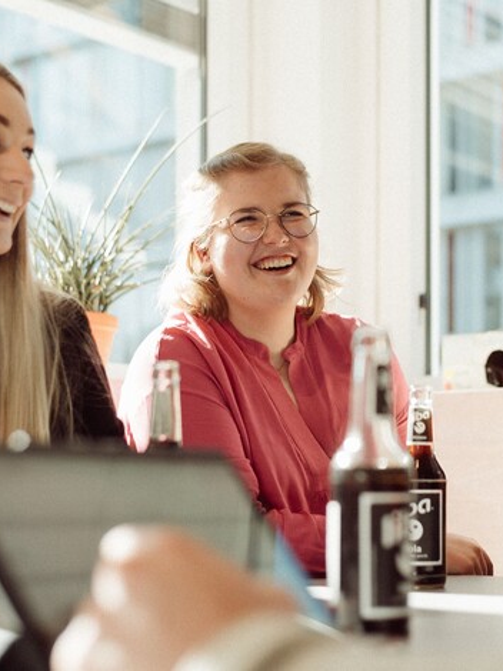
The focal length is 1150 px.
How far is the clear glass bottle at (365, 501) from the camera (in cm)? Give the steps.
Edges: (374, 326), (367, 636)
True size: about 23.3 cm
Size in the image = sqrt((374 - 367)^2 + (636 - 326)^2) = 310 px
Distance from the camera = focal length * true size / size in the image = 1150 * 23.3 / 310 = 86.4 cm
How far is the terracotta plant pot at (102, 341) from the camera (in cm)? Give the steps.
Edges: (92, 310), (106, 365)
True size: about 12.6 cm
Size in the image = sqrt((106 - 92)^2 + (365 - 310)^2) = 57 px
Distance from the camera = focal length * true size / size in the image = 1150 * 12.6 / 57 = 254.2 cm
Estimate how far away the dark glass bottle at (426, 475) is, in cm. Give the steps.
Edges: (422, 386), (433, 588)
True size: about 23.6 cm
Size in the image = sqrt((433 - 422)^2 + (588 - 386)^2) = 202 px
Distance from the camera = focal length * true size / size in the image = 1150 * 23.6 / 202 = 134.4 cm
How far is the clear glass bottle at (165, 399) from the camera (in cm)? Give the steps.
Edges: (165, 359), (165, 448)
True size: about 8.9 cm
Size in the image = 448 - 359 = 89 px
Distance from the camera = focal length * true size / size in the image = 1150 * 8.9 / 89 = 115.0 cm
